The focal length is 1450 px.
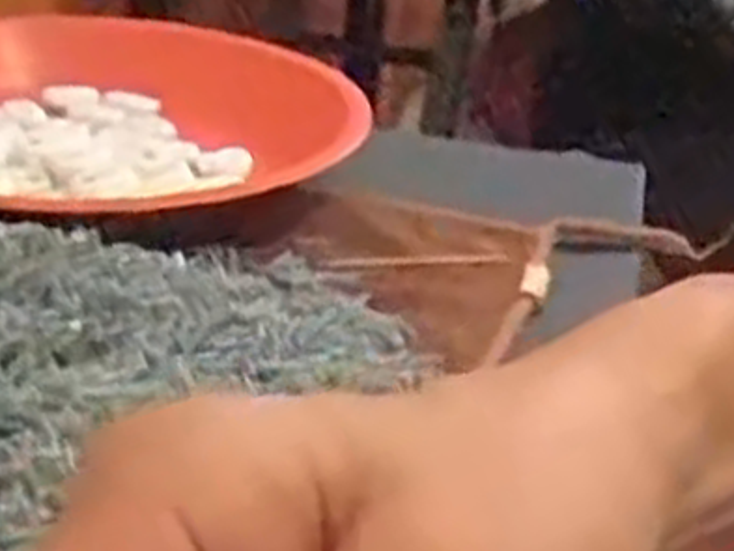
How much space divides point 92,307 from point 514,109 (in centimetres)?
85.4

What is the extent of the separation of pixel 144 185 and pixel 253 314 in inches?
4.00

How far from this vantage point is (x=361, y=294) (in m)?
0.451

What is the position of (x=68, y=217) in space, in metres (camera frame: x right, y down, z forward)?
(-0.090, -0.017, 0.441)

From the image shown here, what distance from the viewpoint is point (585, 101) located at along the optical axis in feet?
4.188

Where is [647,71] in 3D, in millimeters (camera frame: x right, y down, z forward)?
(247, -179, 1281)

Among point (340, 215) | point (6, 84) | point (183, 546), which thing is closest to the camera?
point (183, 546)

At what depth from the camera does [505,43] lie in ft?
4.031

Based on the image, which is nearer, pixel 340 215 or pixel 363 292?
pixel 363 292

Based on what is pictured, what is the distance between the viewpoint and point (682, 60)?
4.202ft

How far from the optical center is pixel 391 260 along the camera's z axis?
1.568ft

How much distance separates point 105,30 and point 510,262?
0.749 feet

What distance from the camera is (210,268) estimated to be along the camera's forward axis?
444 mm

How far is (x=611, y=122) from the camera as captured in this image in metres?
1.272

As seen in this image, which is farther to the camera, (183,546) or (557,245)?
(557,245)

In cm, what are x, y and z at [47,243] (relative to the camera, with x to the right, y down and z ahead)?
(-9.5, -0.9, 43.5)

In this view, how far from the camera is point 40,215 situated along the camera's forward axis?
44.3 cm

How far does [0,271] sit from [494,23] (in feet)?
2.834

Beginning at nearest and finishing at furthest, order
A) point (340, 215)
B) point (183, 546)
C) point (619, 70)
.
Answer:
point (183, 546), point (340, 215), point (619, 70)

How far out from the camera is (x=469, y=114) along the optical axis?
49.44 inches

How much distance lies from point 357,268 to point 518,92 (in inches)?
31.61

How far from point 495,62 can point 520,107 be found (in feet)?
0.143

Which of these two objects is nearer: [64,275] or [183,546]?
[183,546]
